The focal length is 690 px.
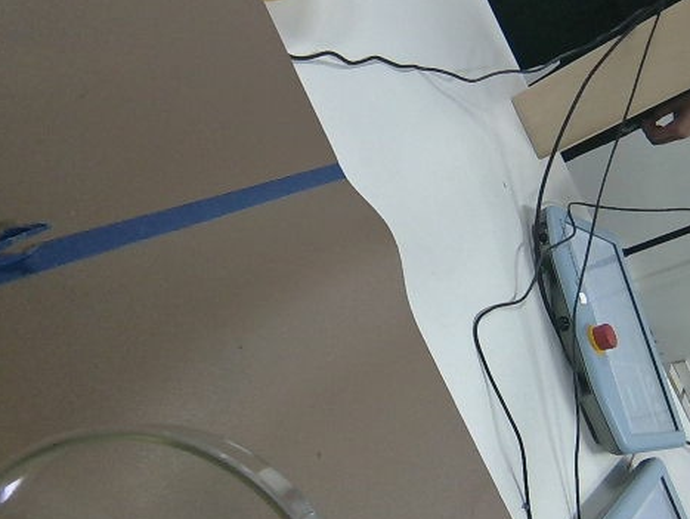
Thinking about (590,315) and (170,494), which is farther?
(590,315)

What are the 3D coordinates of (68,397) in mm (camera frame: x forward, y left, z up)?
(226, 92, -46)

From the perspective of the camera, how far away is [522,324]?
72.3cm

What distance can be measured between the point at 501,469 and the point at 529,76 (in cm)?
63.5

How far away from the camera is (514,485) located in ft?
1.980

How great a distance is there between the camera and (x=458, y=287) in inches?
25.87

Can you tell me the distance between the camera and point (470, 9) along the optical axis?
37.49 inches

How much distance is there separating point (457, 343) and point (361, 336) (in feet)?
0.939

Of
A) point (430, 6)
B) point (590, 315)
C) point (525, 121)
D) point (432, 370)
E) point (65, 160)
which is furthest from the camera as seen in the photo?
point (525, 121)

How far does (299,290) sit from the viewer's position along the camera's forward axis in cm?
33.0

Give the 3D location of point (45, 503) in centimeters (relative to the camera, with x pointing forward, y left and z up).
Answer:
(20.8, 9.3, -7.6)

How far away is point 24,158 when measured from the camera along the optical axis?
24.6 cm

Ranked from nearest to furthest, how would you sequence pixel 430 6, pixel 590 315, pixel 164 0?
1. pixel 164 0
2. pixel 590 315
3. pixel 430 6

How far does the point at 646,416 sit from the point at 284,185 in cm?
63.0

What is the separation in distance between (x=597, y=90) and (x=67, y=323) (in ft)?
2.640

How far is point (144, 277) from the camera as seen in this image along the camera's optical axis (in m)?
0.265

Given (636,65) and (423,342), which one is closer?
(423,342)

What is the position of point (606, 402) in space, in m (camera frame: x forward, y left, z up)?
(0.726, -0.275, -0.151)

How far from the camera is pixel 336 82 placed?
630mm

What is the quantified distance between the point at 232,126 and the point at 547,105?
67.3cm

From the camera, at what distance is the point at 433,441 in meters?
0.364

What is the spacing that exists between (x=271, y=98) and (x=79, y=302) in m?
0.170

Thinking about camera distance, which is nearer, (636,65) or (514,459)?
(514,459)
